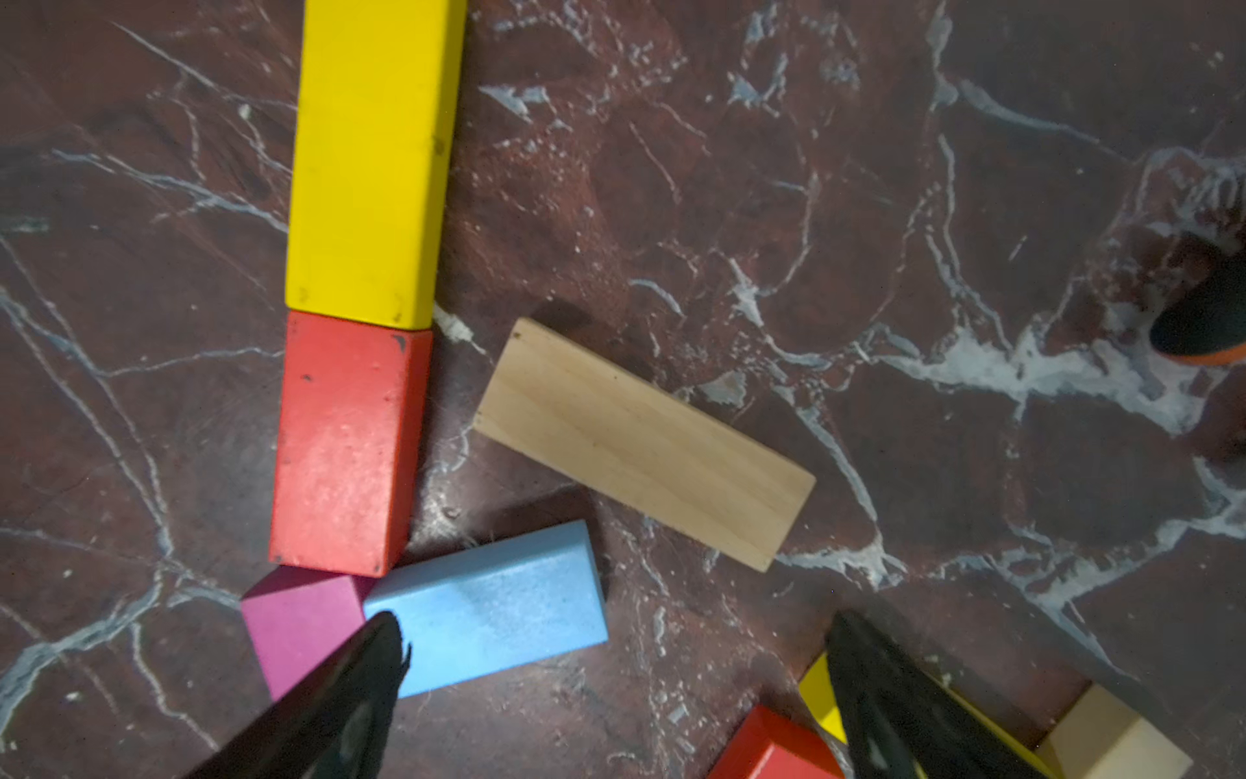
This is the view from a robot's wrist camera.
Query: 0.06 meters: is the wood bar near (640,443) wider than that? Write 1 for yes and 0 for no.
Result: 0
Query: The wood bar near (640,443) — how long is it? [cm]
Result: Looks like 8.9 centimeters.
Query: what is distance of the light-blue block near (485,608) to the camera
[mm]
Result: That's 118 millimeters.
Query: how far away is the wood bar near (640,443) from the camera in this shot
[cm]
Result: It's roughly 11.5 centimeters from the lens.
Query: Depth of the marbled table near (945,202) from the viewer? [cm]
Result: Somewhere near 12.6 centimeters.
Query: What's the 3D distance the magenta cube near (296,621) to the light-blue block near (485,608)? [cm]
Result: My estimate is 4.8 centimeters.
